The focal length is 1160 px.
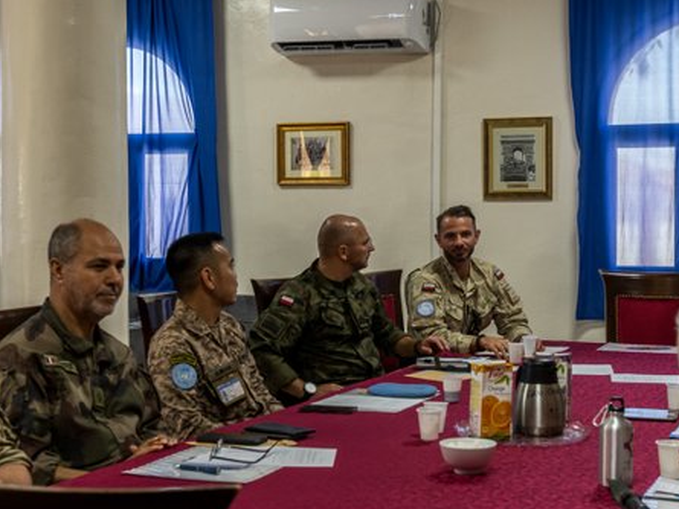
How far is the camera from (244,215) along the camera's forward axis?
721 cm

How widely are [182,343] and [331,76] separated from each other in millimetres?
3700

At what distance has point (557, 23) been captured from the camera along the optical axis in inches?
257

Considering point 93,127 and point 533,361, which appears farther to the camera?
point 93,127

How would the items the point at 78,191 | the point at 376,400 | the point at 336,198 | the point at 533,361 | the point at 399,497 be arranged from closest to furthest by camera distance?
the point at 399,497 → the point at 533,361 → the point at 376,400 → the point at 78,191 → the point at 336,198

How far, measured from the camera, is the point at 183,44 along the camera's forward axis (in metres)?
7.22

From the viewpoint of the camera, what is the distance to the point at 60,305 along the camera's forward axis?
9.91 ft

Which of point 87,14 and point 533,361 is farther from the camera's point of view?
point 87,14

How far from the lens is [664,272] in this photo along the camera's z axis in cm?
616

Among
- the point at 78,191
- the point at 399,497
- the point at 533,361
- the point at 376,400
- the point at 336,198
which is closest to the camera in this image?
the point at 399,497

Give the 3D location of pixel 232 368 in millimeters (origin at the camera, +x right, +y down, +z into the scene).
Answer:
(-333, 360, 3671)

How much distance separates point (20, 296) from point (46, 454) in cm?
149

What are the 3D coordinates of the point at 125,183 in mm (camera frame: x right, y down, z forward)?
(-766, -253, 4261)

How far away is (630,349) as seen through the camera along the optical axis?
461 centimetres

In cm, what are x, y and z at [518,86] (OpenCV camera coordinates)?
(102, -96, 661)

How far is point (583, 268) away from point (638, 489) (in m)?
4.37

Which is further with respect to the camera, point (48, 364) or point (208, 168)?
point (208, 168)

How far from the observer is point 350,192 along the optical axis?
274 inches

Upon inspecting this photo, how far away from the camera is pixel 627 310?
5.36 metres

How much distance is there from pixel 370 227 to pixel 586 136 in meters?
1.40

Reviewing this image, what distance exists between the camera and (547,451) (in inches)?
99.8

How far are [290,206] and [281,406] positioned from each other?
2.89 meters

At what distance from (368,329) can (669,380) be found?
154 centimetres
